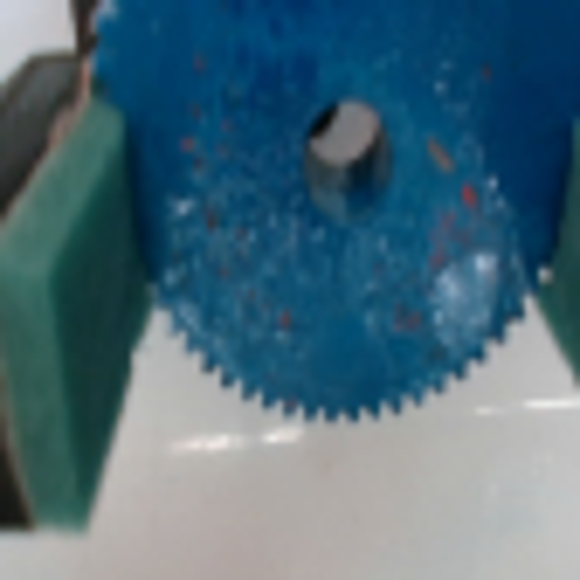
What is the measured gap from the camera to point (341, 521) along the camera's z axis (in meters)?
0.343

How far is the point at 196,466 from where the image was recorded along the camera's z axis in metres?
0.331

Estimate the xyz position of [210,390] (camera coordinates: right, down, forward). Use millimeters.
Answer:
(-50, 61, 314)

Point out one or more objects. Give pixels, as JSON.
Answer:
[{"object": "blue gear", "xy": [307, 217]}]

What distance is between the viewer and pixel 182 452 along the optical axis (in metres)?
0.328

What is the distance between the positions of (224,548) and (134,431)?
113 millimetres

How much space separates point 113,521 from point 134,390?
11.4cm

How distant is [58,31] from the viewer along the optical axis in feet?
1.002

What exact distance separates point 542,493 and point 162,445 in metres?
0.272

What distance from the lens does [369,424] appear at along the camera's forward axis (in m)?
0.323

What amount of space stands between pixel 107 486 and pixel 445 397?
0.788 ft

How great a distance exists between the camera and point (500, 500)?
0.339m

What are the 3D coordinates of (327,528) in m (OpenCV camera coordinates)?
(0.025, 0.167, 0.344)

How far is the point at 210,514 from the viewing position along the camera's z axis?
34.3 cm

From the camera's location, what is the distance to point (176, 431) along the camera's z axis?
32.4 cm
